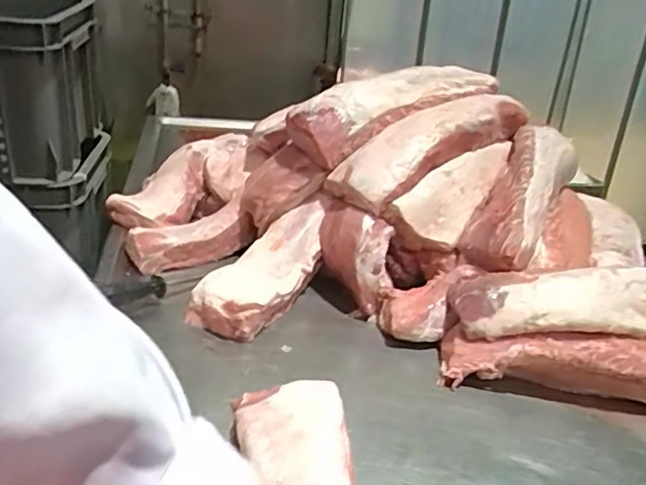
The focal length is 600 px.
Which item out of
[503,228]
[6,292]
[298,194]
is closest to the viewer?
[6,292]

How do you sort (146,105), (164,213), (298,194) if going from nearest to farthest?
(298,194) → (164,213) → (146,105)

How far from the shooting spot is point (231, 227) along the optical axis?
1.16m

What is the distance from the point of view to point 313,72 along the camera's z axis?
2.65m

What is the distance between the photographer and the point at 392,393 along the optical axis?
0.83 metres

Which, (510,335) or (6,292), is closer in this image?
(6,292)

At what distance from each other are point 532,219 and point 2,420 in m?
0.88

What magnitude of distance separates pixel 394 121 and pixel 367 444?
63.0 cm

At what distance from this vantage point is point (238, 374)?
2.691 feet

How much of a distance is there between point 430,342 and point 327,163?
38.2 cm

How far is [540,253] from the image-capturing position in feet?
3.27

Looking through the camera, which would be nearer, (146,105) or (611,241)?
(611,241)

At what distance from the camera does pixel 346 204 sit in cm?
107.4

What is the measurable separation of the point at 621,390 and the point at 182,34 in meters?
2.19

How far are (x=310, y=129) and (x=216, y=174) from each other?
33.0cm

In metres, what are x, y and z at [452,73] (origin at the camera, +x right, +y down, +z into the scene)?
(0.272, -0.358, 1.260)

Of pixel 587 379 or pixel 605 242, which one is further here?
pixel 605 242

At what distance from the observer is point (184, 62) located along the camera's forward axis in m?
2.50

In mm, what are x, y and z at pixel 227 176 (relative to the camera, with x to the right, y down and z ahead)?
(-209, -145, 1312)

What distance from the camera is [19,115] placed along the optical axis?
885 mm

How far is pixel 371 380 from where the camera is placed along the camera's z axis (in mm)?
857

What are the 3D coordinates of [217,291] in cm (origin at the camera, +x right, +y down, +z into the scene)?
(-16.5, 7.8, 93.6)

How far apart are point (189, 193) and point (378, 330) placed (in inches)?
21.45
